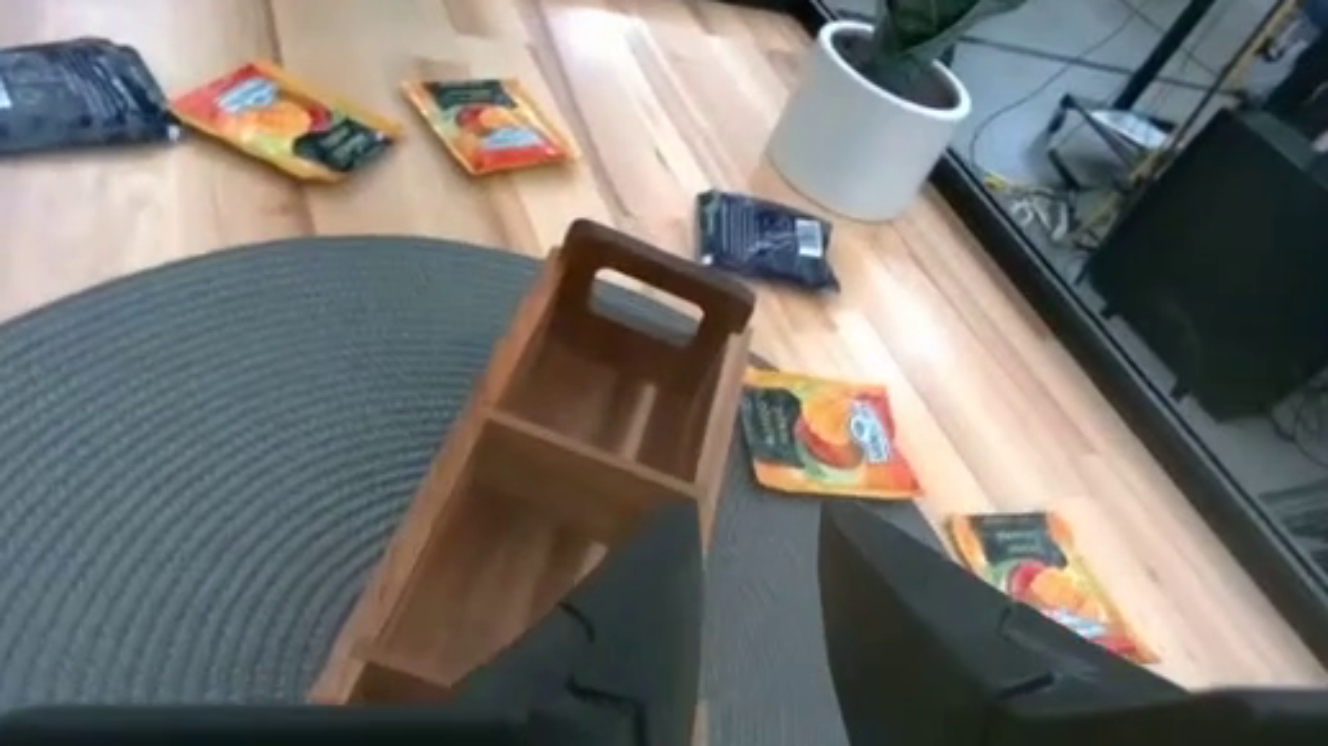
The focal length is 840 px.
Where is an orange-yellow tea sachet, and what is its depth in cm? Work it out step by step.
Pixel: (314, 134)
Edges: (208, 83), (367, 160)
Size in pixels = √((367 − 208)² + (160 − 83)²) = 177 px
Real size ≈ 7.5 cm
Distance from the camera = focal length × real size ÷ size in pixels = 840 × 7.5 ÷ 177 = 35.6 cm
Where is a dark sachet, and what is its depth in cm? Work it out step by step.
Pixel: (762, 242)
Edges: (697, 224), (827, 253)
Size in pixels = √((827 − 697)² + (253 − 224)²) = 133 px
Real size ≈ 6.8 cm
Distance from the camera = focal length × real size ÷ size in pixels = 840 × 6.8 ÷ 133 = 42.9 cm
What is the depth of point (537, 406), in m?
0.298
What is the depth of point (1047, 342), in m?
0.474
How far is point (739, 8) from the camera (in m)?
0.635
